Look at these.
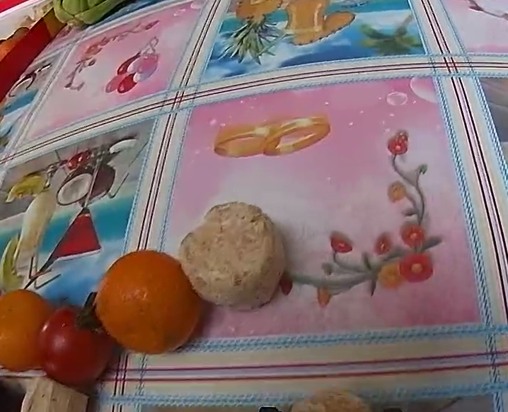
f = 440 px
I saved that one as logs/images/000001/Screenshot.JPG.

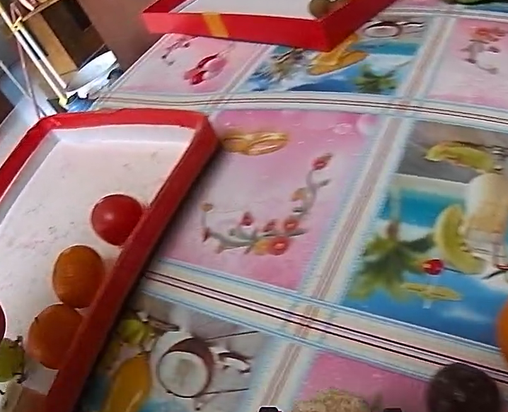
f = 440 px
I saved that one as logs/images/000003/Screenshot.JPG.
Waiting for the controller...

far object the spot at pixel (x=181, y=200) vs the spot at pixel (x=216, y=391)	The spot at pixel (x=181, y=200).
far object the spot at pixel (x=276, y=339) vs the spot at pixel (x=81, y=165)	The spot at pixel (x=81, y=165).
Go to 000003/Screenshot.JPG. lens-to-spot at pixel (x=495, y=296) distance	160mm.
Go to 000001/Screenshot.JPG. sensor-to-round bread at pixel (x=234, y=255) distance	137mm.
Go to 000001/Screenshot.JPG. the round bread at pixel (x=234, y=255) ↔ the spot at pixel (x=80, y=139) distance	166mm.
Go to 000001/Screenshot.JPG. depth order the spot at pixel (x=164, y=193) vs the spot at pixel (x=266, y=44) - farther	The spot at pixel (x=266, y=44).
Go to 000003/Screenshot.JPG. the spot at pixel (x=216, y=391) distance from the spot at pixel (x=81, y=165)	235mm.
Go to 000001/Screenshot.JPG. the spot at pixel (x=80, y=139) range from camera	254mm.
